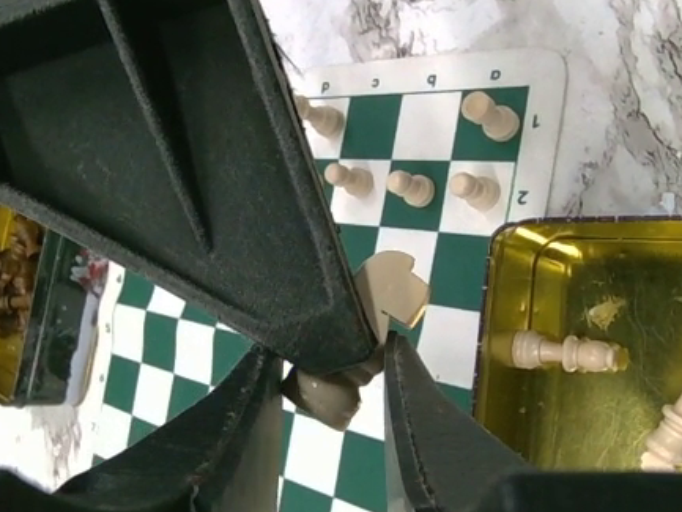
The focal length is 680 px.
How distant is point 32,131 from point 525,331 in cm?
21.8

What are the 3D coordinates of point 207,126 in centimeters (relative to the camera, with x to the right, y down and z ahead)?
(-2.5, -2.4, 12.9)

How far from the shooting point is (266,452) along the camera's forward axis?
0.11 metres

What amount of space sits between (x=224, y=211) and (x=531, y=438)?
218 mm

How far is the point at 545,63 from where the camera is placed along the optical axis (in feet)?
1.06

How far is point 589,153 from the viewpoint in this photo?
1.001 ft

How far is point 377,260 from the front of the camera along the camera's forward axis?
144 millimetres

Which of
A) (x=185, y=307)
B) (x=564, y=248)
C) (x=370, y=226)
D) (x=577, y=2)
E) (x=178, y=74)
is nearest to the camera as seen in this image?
(x=178, y=74)

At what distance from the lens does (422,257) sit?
0.35m

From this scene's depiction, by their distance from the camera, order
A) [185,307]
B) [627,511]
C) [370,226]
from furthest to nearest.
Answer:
[185,307] → [370,226] → [627,511]

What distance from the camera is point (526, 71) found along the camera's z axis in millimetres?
329

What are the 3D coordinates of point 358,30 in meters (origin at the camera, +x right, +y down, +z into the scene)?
(0.011, -0.132, 0.403)

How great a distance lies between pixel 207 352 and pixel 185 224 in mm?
322

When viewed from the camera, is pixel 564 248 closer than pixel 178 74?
No

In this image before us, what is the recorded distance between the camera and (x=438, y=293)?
1.119 feet

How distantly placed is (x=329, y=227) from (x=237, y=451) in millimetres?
52

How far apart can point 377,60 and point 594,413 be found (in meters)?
0.23

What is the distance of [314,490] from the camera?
37.2 centimetres

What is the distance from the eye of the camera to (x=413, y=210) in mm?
359

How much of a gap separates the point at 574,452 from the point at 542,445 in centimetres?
1.4

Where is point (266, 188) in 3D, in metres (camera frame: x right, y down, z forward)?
(-0.014, -0.013, 0.128)

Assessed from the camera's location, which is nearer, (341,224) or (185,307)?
(341,224)
